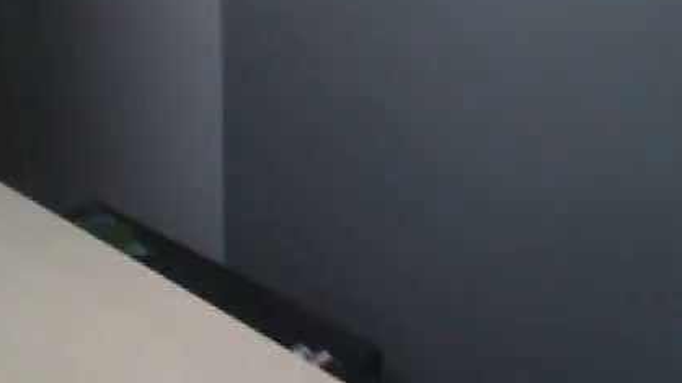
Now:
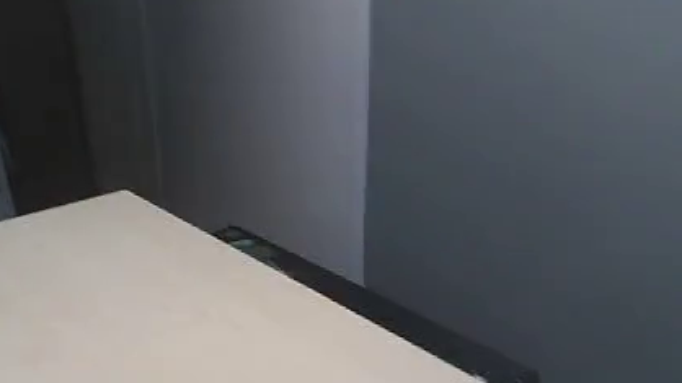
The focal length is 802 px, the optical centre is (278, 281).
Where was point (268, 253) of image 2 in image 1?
[127, 232]
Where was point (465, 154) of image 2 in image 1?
[314, 134]
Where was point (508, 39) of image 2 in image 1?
[350, 23]
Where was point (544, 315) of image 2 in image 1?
[386, 292]
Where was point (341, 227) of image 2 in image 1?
[202, 205]
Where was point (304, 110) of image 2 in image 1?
[163, 85]
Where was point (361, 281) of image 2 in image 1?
[221, 258]
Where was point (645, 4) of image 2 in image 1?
out of view
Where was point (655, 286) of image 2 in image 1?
[480, 264]
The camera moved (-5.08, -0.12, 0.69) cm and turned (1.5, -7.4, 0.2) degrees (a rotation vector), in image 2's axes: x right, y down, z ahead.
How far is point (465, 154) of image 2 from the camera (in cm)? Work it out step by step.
Match in image 1: (314, 134)
Lens distortion: small
With the camera's turn undone = (314, 134) rotated by (-1.5, 7.4, -0.2) degrees = (418, 153)
Shift in x = 418 - 465 = -47 px
Pixels from centre = 418 - 278 = 140 px
Depth = (focal length * move right - pixels from centre * move ahead) / shift = (802 * (-5.08) - 140 * 0.69) / (-47) = (-4074.16 - 96.6) / (-47) = -4170.76 / (-47) = 88.7 cm
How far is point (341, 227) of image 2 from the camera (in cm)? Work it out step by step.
Match in image 1: (202, 205)
Lens distortion: small
With the camera's turn undone = (202, 205) rotated by (-1.5, 7.4, -0.2) degrees = (306, 227)
Shift in x = 306 - 341 = -35 px
Pixels from centre = 306 - 278 = 28 px
Depth = (focal length * move right - pixels from centre * move ahead) / shift = (802 * (-5.08) - 28 * 0.69) / (-35) = (-4074.16 - 19.32) / (-35) = -4093.48 / (-35) = 117.0 cm
